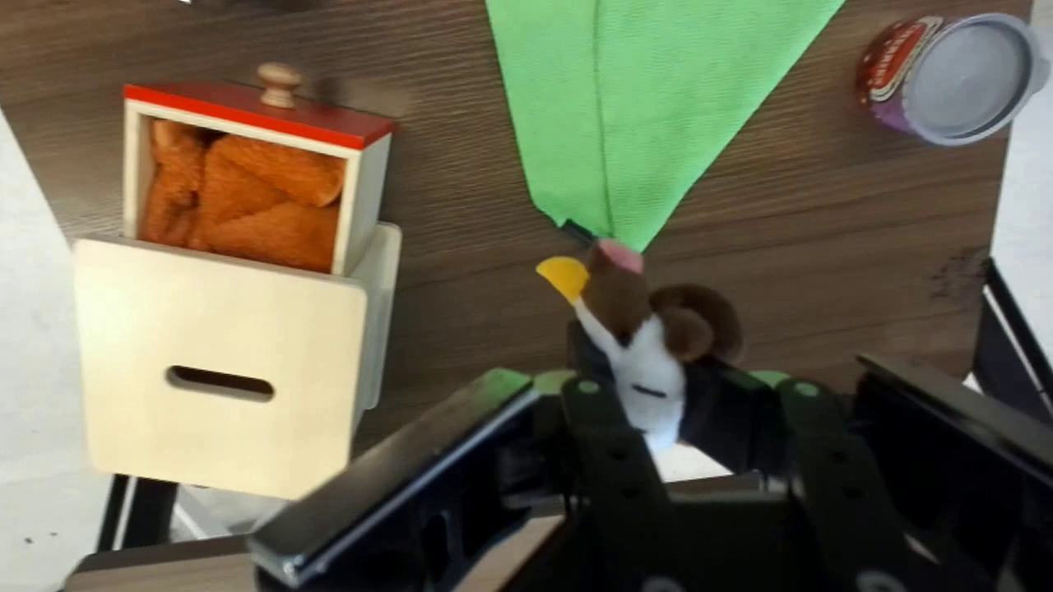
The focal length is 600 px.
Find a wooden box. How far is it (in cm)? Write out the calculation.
Location: (235, 344)
Endpoints: (75, 262), (391, 307)
Span in pixels = sqrt((391 - 75)^2 + (307 - 262)^2) = 319 px
Real span: about 18.3 cm
Distance = focal length * real span / span in pixels = 600 * 18.3 / 319 = 34.4 cm
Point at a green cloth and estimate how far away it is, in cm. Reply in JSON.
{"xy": [642, 76], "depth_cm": 36.9}
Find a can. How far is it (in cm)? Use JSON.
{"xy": [952, 72], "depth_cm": 32.7}
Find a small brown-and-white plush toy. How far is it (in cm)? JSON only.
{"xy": [670, 326], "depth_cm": 15.6}
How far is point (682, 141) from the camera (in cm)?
38.5
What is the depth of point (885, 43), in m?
0.349
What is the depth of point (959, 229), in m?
0.412
